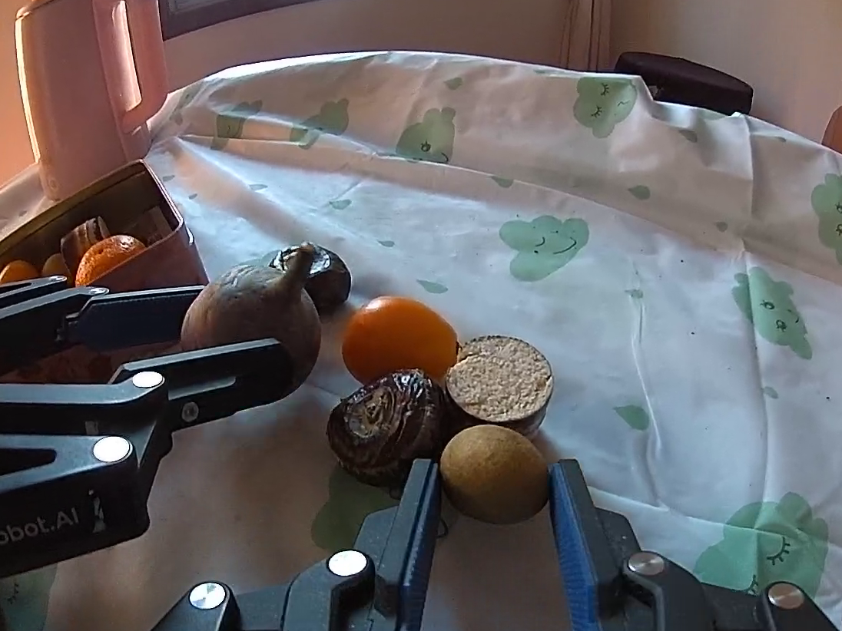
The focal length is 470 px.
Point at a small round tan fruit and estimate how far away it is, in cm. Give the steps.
Location: (495, 474)
Opposite edges: (440, 474), (548, 474)
Size in pixels = 548 - 440 = 108 px
Real size: about 2.7 cm
Distance = focal length * real size / size in pixels = 470 * 2.7 / 108 = 11.8 cm
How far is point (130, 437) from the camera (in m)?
0.07
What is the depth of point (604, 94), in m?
0.28
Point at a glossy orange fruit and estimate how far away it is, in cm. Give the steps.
Location: (399, 339)
Opposite edges: (341, 341), (457, 337)
Size in pixels = sqrt((457 - 341)^2 + (341 - 337)^2) = 116 px
Real size: about 4.0 cm
Distance = focal length * real size / size in pixels = 470 * 4.0 / 116 = 16.2 cm
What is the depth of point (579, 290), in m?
0.21
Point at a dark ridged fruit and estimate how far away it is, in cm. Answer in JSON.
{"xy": [384, 430], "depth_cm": 12.9}
